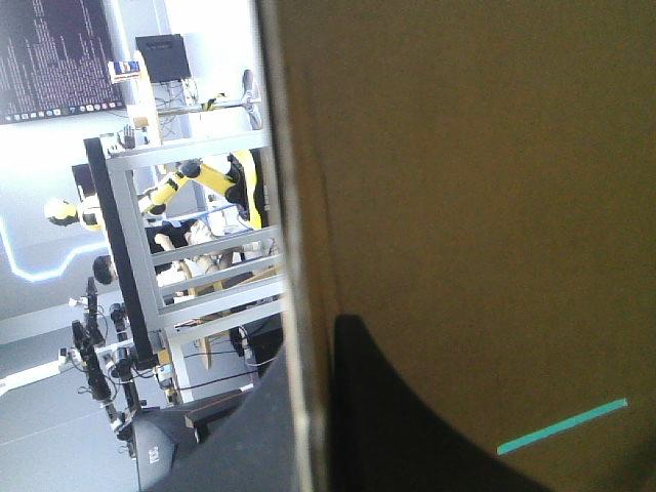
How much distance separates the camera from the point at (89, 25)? 4.4m.
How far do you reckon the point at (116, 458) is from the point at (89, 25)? About 3.5m, straight-line.
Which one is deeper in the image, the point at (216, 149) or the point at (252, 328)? The point at (252, 328) is the farther one.
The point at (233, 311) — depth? Roughly 2.0m from the viewpoint.
